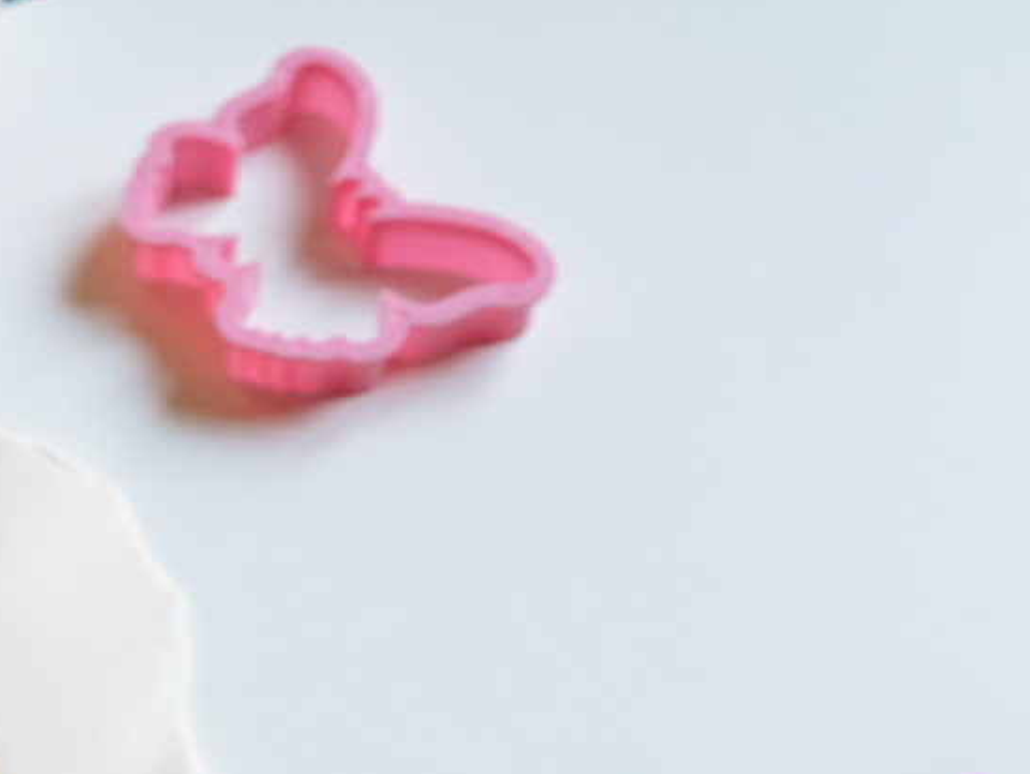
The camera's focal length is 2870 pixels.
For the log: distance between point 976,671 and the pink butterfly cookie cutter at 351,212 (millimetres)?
147
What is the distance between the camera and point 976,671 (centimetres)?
49.0
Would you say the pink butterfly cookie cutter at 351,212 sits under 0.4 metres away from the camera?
No
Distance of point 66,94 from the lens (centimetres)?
57.4
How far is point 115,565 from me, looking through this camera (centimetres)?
49.9
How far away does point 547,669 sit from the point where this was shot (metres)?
0.490
